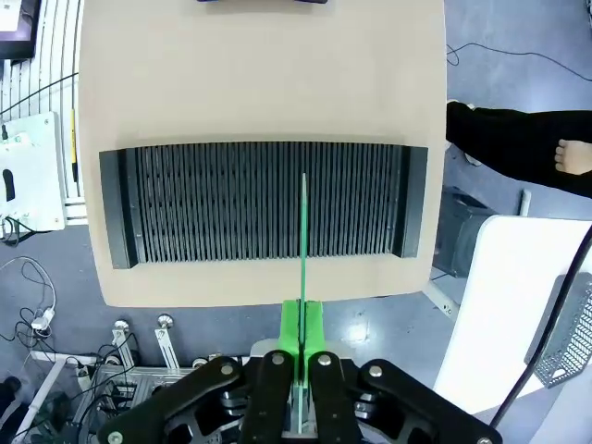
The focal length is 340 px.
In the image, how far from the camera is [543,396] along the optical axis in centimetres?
222.2

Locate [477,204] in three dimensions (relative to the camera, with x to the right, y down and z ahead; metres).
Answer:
(0.784, -0.114, 1.272)

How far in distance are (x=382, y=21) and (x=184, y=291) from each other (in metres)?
0.55

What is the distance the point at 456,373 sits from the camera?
703 millimetres

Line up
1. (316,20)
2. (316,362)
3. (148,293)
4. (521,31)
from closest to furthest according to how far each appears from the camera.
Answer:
(316,362), (316,20), (148,293), (521,31)

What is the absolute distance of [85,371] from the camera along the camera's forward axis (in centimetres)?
144.6

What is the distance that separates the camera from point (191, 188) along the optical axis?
46.3cm

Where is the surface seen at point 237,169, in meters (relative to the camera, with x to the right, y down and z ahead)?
(-0.083, -0.088, 0.463)

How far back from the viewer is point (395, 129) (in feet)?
1.63

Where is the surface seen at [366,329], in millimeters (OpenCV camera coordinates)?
(385, 530, 1707)

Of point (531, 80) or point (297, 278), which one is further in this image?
point (531, 80)

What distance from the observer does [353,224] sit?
512mm

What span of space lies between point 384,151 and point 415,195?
8.4cm

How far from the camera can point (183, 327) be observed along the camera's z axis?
5.043 feet

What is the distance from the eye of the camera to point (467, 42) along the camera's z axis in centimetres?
128.6

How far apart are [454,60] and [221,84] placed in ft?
4.50

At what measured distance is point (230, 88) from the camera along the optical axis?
446 millimetres

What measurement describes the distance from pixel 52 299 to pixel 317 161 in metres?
1.66

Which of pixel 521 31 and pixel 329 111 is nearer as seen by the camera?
pixel 329 111

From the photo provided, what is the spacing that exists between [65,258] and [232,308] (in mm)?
883

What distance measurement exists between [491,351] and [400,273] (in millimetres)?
412

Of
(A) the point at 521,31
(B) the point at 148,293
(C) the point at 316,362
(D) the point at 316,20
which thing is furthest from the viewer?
(A) the point at 521,31

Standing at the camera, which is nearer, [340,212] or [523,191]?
[340,212]
